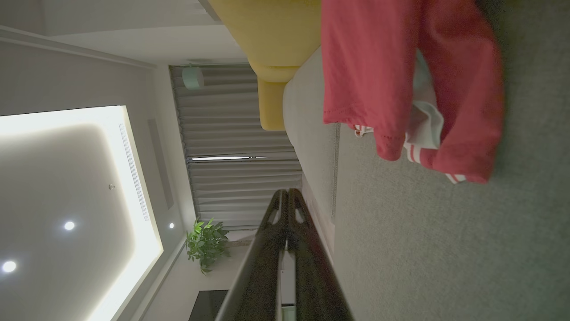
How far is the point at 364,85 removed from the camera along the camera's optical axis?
0.17 m

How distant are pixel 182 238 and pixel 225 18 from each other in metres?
4.26

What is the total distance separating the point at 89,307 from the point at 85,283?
287mm

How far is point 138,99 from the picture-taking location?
295.1 cm

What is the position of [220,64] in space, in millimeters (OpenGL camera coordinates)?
(-979, 1722, -3296)

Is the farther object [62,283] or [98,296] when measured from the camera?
[98,296]

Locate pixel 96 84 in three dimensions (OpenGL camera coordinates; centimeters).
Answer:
(-198.8, 98.5, -224.0)

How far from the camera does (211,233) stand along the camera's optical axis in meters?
3.45

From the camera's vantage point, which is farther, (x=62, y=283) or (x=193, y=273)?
(x=193, y=273)

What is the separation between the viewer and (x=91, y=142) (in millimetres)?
2362

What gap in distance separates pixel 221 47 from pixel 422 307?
2.62m

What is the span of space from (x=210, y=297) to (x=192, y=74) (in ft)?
9.50

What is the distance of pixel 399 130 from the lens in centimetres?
13.5

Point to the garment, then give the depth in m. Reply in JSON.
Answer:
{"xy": [401, 80], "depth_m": 0.122}

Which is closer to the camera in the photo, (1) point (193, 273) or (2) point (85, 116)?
(2) point (85, 116)

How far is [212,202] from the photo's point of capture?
4.11 metres

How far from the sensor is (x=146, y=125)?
3.16 meters

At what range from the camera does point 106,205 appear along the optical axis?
2.56m
